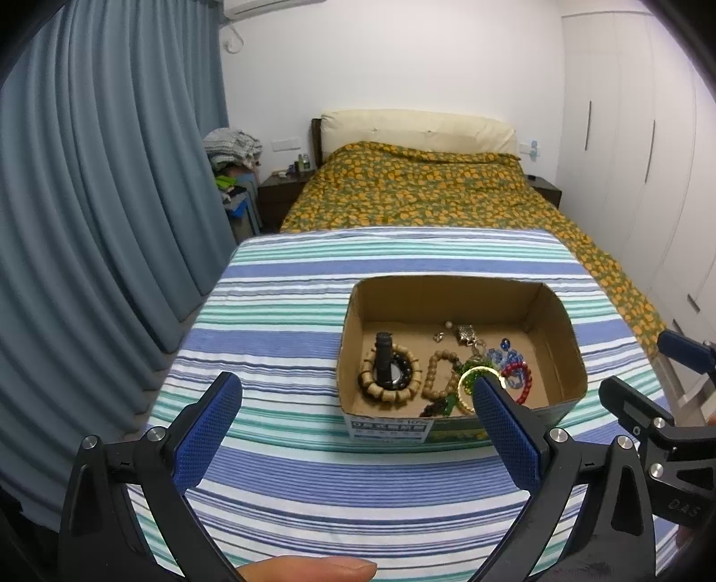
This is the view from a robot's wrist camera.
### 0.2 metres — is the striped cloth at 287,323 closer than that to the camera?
No

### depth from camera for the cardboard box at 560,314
0.31 metres

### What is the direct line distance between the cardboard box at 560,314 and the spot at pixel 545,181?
2.57 metres

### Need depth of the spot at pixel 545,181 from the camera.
2.03 metres

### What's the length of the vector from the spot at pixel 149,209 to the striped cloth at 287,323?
1.33 metres

